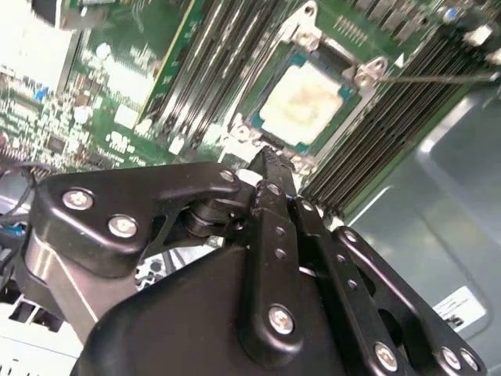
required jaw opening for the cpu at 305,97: 4.3 cm
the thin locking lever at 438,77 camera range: 19.5 cm
